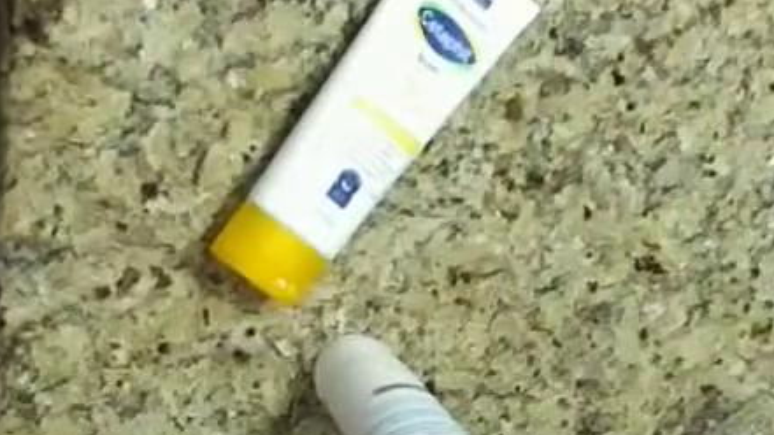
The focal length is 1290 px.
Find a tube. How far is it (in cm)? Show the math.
Location: (453, 11)
Opposite edges: (325, 82), (422, 148)
Span in pixels = √((422 − 325)² + (148 − 82)²) = 117 px
Physical span ≈ 4.8 cm
Depth = focal length × physical span / span in pixels = 1290 × 4.8 / 117 = 52.9 cm
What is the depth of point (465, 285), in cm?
58.3
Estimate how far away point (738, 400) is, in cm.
67.7
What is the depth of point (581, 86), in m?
0.56
